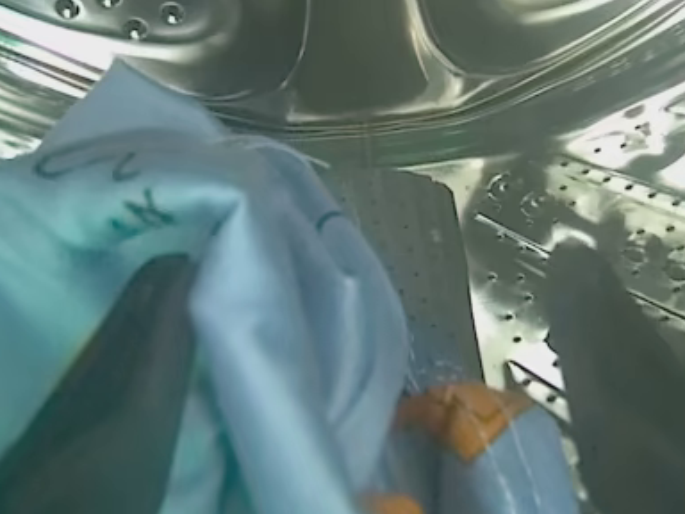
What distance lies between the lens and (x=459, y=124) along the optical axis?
37.0 cm

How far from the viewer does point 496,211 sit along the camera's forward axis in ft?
1.174

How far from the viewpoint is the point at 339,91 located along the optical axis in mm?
370

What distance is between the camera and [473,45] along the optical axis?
349mm

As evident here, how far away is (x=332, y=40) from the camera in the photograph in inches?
13.79
